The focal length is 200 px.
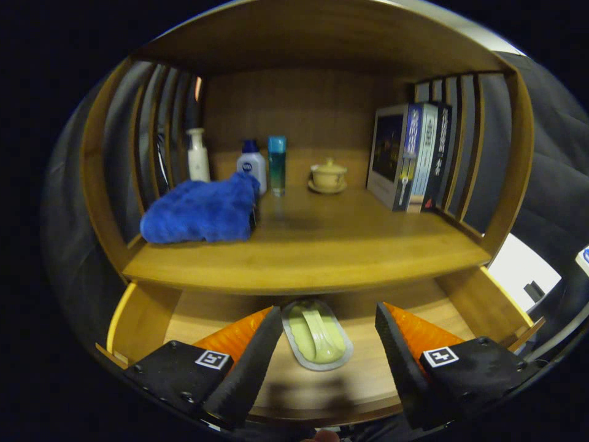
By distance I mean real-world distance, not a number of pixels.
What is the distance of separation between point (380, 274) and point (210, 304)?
27.4 cm

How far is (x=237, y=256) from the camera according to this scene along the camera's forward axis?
22.6 centimetres

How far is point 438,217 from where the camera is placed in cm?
30.2

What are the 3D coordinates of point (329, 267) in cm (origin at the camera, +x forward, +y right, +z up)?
(20.5, 3.6, -5.7)

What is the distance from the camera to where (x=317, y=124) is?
42.5cm

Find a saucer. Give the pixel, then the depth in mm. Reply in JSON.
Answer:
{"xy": [334, 190], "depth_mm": 419}

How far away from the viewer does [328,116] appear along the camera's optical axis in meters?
0.412

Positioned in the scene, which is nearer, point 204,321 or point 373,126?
point 204,321

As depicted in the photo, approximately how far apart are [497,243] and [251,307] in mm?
399

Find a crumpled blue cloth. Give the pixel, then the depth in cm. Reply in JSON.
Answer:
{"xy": [202, 212], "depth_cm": 24.2}

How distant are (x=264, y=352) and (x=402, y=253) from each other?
7.94 inches

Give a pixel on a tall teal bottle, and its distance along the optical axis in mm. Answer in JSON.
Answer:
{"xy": [277, 164], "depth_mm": 413}

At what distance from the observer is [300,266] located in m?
0.209

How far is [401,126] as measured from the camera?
0.271 m

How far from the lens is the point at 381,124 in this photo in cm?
34.8

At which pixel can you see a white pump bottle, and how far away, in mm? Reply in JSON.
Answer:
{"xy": [198, 156], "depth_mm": 384}

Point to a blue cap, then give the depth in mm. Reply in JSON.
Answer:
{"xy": [250, 147], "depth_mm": 394}

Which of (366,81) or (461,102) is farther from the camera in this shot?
(366,81)

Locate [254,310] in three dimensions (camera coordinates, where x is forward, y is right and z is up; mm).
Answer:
(276, -68, -158)

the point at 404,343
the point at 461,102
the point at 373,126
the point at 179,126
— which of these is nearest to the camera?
the point at 404,343

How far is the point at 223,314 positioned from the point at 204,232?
0.500 feet

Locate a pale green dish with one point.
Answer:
(317, 335)

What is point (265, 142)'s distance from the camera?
0.453 m
